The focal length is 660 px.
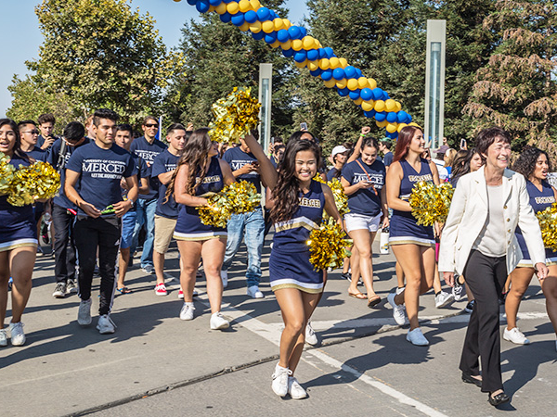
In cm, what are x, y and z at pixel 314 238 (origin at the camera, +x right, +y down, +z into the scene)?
(27, 23, 496)

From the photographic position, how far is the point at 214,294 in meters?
6.80

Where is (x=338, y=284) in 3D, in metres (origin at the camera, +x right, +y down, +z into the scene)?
(0.87, 1.12, 9.71)

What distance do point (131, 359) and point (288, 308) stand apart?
1.70 meters

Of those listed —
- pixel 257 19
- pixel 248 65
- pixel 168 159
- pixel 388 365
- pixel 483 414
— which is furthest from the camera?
pixel 248 65

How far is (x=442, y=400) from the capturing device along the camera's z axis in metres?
4.85

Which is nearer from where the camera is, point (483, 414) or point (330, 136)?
point (483, 414)

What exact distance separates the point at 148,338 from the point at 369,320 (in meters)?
2.46

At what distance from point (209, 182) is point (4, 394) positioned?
302 centimetres

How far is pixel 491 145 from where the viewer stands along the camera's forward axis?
530cm

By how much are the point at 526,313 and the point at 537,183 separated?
82.4 inches

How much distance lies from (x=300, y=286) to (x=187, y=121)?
175ft

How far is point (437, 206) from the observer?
6.45m

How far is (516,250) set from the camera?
5485 millimetres

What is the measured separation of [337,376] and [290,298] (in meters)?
0.92

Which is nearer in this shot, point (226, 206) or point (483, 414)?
point (483, 414)

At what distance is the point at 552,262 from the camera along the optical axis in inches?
252

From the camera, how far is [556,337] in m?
6.56

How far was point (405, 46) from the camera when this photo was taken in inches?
1482

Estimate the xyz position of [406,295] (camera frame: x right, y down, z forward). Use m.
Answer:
(1.25, 0.85, 6.51)

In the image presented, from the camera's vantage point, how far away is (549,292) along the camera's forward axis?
6.25 meters

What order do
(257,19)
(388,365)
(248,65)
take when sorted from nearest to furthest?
(388,365) → (257,19) → (248,65)

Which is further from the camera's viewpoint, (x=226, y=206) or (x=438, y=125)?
(x=438, y=125)
